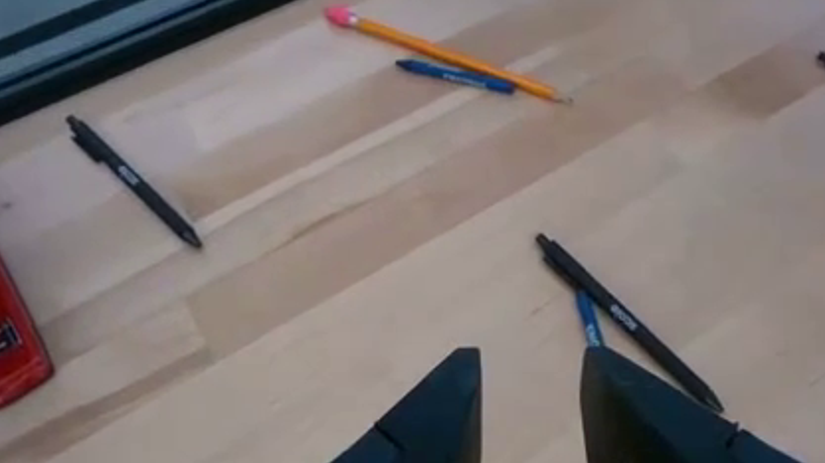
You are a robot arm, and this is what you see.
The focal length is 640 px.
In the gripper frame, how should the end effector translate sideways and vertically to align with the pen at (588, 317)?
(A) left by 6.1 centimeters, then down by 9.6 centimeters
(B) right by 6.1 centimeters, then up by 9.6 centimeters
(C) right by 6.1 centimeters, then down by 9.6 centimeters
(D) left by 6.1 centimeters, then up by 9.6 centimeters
C
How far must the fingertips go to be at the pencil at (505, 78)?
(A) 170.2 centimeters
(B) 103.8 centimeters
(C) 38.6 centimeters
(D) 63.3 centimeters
C
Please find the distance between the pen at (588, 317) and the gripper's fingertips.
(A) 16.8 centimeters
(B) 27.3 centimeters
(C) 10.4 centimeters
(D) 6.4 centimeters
B
